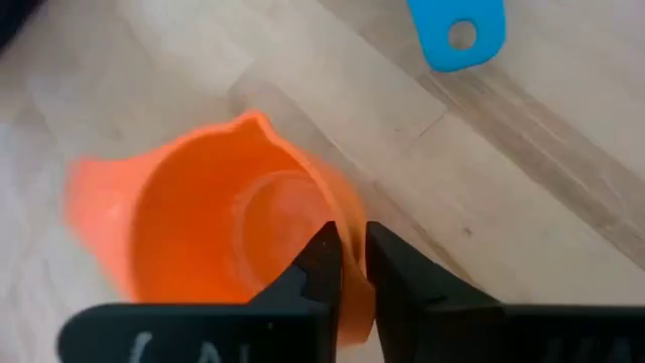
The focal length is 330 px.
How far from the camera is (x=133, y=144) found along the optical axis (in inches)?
7.83

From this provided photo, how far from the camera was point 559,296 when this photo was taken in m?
0.116

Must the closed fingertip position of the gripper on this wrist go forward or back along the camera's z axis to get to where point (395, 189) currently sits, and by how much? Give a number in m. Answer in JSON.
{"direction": "forward", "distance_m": 0.032}

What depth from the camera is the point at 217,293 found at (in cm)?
13.9

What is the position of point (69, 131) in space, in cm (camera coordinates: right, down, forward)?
(-17.6, -3.7, 22.2)

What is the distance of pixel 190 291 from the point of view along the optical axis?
0.432ft

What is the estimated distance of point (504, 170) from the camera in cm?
12.8

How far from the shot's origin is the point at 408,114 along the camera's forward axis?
0.476ft

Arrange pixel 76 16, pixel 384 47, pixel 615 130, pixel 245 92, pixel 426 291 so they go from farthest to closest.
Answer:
pixel 76 16, pixel 245 92, pixel 384 47, pixel 615 130, pixel 426 291

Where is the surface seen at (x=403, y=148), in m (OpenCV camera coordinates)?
(0.034, -0.016, 0.144)

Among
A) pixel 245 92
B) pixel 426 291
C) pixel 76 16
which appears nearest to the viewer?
pixel 426 291

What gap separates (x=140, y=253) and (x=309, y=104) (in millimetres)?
99

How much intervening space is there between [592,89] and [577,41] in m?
0.020

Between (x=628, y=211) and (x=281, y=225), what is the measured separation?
131 mm

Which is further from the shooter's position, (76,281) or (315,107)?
(76,281)

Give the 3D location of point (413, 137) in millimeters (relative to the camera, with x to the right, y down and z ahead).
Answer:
(39, -21, 143)

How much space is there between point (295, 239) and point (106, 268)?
0.125m

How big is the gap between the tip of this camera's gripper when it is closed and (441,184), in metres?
0.050

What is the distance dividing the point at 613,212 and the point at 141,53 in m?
0.260

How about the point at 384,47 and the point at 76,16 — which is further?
the point at 76,16

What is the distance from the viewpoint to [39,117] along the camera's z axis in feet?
0.772

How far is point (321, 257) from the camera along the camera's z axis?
78 mm

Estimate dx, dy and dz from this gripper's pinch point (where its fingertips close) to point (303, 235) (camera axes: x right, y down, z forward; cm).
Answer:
(-2.0, 0.3, 3.5)

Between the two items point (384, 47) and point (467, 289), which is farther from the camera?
point (384, 47)

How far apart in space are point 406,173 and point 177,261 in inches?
4.02

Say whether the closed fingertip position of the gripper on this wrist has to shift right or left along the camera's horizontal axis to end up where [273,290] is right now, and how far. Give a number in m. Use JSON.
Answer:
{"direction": "left", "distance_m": 0.020}

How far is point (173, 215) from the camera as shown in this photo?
0.131 metres
